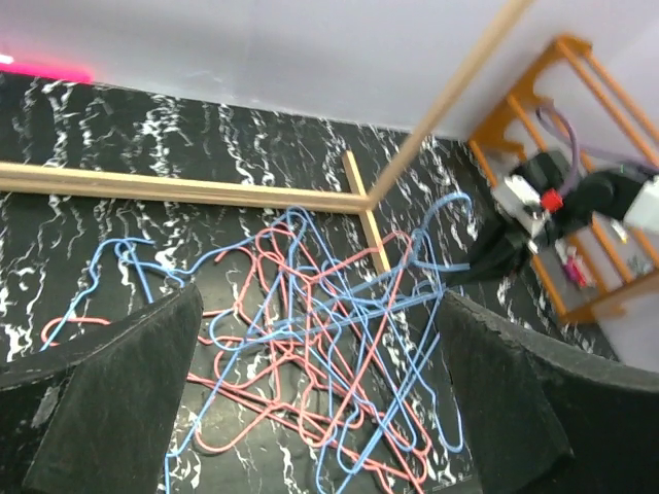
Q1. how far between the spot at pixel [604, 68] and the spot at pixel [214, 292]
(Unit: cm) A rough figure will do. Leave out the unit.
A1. 96

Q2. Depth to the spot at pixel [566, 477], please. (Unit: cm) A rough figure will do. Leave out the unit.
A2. 7

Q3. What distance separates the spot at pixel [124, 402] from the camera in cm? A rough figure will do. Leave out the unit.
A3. 9

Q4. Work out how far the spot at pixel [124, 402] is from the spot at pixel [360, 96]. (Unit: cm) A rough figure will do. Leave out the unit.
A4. 85

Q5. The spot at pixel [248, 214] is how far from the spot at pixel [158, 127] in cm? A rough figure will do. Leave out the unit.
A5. 22

